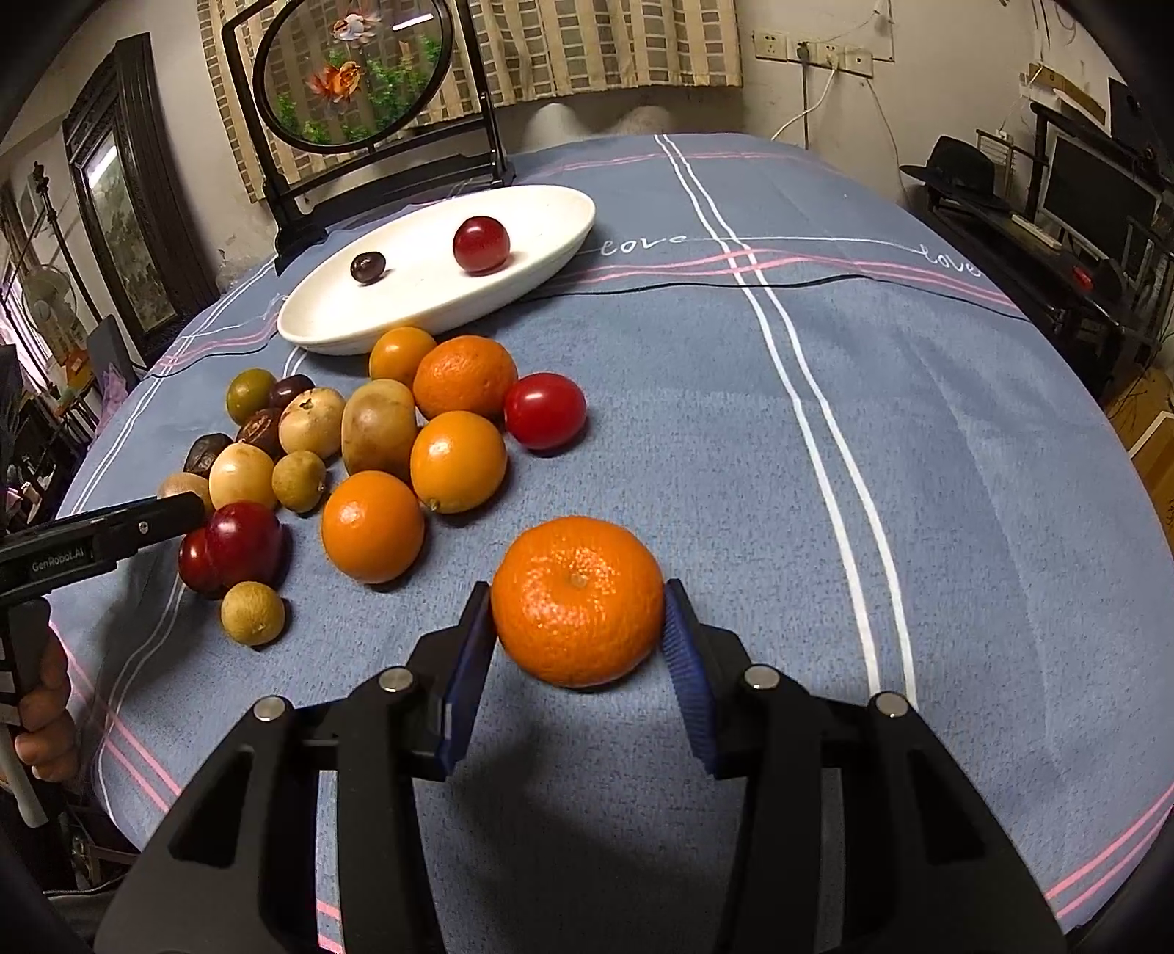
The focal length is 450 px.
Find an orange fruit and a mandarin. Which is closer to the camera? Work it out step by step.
Orange fruit: at (577, 594), depth ~ 10.3 cm
Mandarin: at (467, 372), depth ~ 16.8 cm
Compare the depths: 10.3 < 16.8
Closer: orange fruit
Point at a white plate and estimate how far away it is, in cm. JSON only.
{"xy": [332, 312], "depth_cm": 30.9}
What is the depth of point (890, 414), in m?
0.161
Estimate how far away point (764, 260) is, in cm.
24.4
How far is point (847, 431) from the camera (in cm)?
16.0
